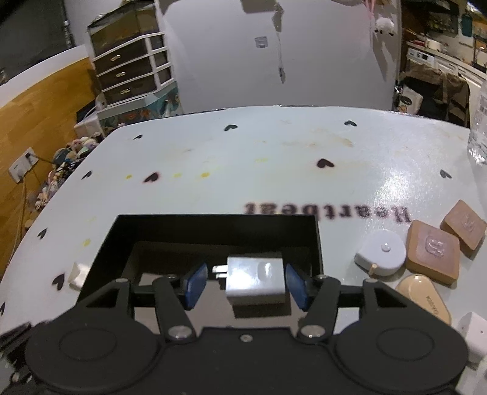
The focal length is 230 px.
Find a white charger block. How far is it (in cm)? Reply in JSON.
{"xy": [254, 280], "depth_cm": 19.0}
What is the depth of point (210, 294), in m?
0.21
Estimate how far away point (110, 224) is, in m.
0.31
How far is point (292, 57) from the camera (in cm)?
87.4
